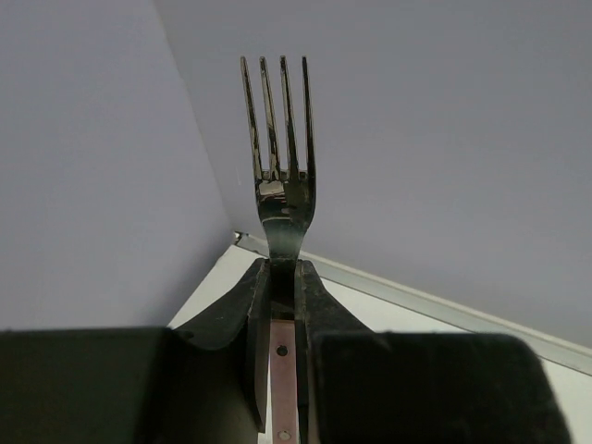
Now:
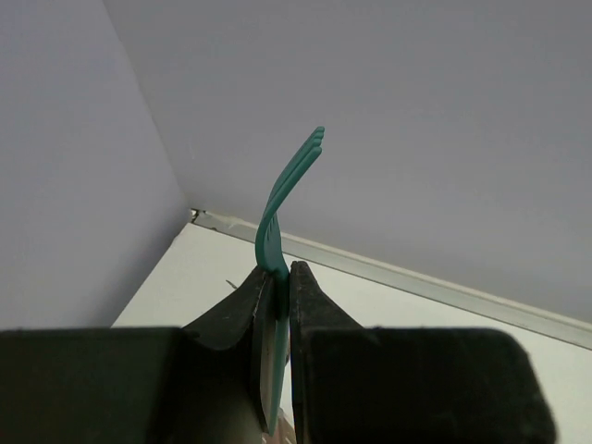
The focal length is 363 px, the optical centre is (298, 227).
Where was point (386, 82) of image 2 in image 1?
[424, 115]
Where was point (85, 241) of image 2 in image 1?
[138, 257]
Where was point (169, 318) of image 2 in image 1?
hidden
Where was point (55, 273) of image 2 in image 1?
[110, 285]
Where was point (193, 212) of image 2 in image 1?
[237, 234]
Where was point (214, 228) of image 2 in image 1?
[255, 251]
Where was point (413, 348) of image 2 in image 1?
on the gripper
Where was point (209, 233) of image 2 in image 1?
[250, 255]
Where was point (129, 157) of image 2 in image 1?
[182, 182]
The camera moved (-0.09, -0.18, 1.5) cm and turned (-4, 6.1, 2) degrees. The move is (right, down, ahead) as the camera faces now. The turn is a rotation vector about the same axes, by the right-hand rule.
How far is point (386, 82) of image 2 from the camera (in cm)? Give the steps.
Match in image 1: (424, 115)
Lens distortion: small
Without the rotation = (424, 115) rotated by (4, -6.1, -2) degrees = (380, 87)
Disparity in x = 380 - 386 = -6 px, too small to triangulate
Depth by eye ≈ 29.6 cm
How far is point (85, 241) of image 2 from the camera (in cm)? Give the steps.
Match in image 1: (138, 257)
Lens distortion: small
Without the rotation = (138, 257) rotated by (4, -6.1, -2) degrees = (91, 239)
Disparity in x = 91 - 85 = 6 px, too small to triangulate
Depth by eye ≈ 39.7 cm
